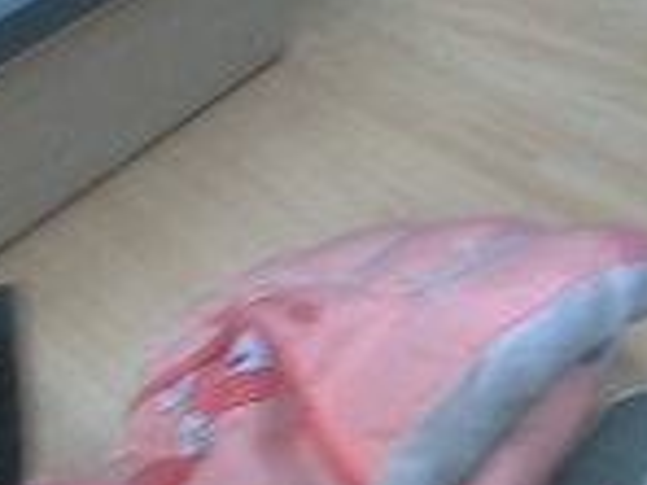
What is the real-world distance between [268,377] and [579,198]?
0.641 ft

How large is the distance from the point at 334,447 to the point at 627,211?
199mm

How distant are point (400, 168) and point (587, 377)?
16.6 centimetres

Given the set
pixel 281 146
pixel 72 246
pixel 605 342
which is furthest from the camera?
pixel 281 146

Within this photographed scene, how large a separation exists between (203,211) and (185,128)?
48 mm

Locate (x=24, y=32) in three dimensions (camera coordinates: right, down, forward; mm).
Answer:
(-90, -63, 283)

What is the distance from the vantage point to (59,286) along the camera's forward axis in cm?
31.8

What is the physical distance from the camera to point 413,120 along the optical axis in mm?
377

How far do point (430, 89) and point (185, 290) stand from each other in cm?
13.9

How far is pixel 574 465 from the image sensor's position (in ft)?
0.787

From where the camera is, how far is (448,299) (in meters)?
0.197

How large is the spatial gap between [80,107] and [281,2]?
10.2cm

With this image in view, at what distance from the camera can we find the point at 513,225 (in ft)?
0.740

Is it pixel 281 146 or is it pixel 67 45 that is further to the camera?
pixel 281 146

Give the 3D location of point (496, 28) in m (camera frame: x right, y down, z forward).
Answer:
(0.073, -0.091, 0.419)

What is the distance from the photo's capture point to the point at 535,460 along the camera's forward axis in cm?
19.2

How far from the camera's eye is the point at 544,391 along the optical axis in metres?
0.194

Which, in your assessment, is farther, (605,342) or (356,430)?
(605,342)

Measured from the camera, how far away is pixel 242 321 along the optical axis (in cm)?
19.9

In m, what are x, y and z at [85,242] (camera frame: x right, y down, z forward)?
(-0.084, 0.000, 0.332)

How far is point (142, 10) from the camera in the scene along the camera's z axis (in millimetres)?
321

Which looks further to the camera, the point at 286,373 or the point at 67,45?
the point at 67,45

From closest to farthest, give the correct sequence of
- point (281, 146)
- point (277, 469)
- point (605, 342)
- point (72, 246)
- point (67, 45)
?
point (277, 469) < point (605, 342) < point (67, 45) < point (72, 246) < point (281, 146)
